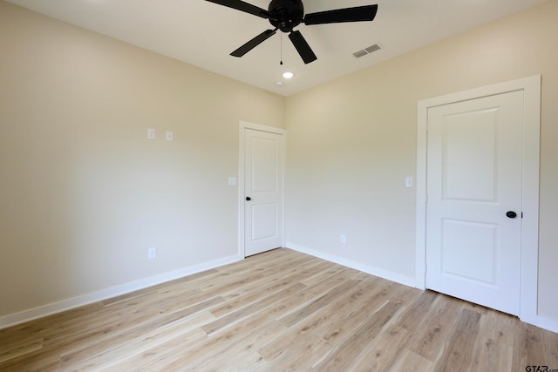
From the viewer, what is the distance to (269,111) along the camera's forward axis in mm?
4070

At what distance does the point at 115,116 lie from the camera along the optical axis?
2.53 m

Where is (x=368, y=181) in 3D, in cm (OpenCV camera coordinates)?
(123, -6, 316)

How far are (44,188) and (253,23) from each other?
2.54 m

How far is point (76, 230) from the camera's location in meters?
2.32

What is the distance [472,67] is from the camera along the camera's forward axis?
92.5 inches

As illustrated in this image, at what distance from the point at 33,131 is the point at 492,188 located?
4379 millimetres

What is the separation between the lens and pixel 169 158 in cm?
291

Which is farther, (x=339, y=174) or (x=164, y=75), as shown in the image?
(x=339, y=174)

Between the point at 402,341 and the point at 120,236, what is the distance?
2.94 meters

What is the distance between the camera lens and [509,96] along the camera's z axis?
2154 mm

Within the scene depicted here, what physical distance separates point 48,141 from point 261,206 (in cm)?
271

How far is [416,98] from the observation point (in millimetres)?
2730

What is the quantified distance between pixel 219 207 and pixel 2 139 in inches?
86.7

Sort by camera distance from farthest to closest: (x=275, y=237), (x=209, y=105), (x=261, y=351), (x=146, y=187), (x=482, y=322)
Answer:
(x=275, y=237) → (x=209, y=105) → (x=146, y=187) → (x=482, y=322) → (x=261, y=351)

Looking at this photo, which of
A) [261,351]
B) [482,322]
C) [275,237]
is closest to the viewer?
[261,351]

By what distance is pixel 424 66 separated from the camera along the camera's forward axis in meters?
2.66

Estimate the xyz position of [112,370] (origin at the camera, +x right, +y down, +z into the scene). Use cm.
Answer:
(-113, 126, 157)

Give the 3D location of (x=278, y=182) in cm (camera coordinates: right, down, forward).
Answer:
(-1, -6, 424)

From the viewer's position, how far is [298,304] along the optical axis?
2.39 m

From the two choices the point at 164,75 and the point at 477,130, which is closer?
the point at 477,130

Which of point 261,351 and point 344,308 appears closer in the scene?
point 261,351

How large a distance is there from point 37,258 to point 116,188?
887mm
